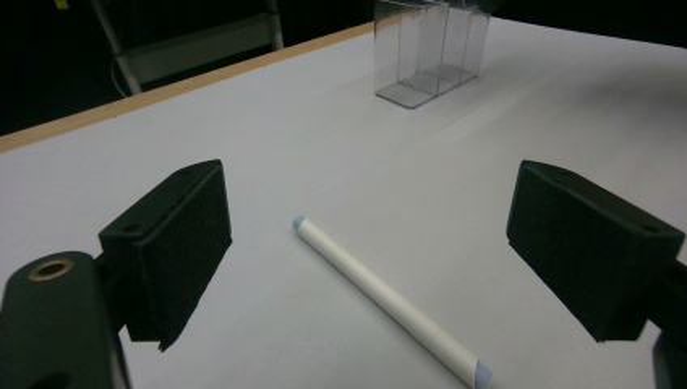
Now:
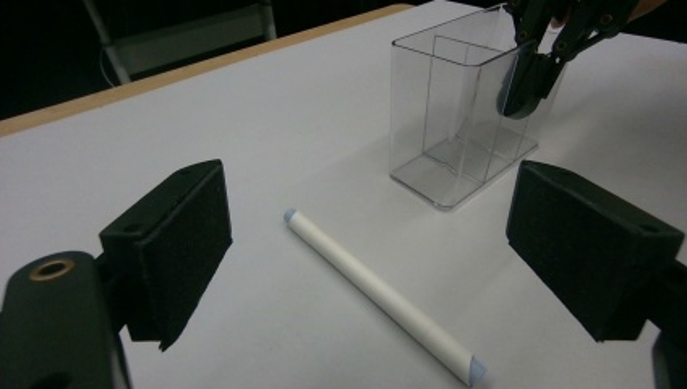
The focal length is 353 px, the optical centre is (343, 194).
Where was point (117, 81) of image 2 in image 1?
[129, 92]
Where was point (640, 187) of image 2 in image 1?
[647, 192]
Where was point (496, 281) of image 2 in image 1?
[502, 286]
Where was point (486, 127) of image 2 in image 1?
moved
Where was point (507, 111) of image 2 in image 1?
moved
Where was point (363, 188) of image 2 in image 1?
[370, 195]
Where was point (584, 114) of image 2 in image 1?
[590, 120]
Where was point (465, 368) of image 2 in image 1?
[471, 373]
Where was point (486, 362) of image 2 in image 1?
[492, 367]
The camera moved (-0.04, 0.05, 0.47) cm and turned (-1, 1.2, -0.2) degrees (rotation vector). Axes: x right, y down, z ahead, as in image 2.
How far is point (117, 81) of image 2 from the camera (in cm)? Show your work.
Same point in image 1: (129, 92)
Lens distortion: small
With the camera's turn undone = (129, 92) rotated by (1, -1.2, 0.2) degrees = (118, 83)
Disparity in y = 83 - 81 = 2 px, too small to triangulate
Estimated depth ≈ 158.6 cm
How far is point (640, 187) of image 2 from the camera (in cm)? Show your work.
Same point in image 1: (647, 192)
Lens distortion: small
With the camera's turn undone = (647, 192) rotated by (1, -1.2, 0.2) degrees = (634, 187)
Disparity in x = 634 - 640 = -6 px, too small to triangulate
Estimated depth ≈ 25.9 cm
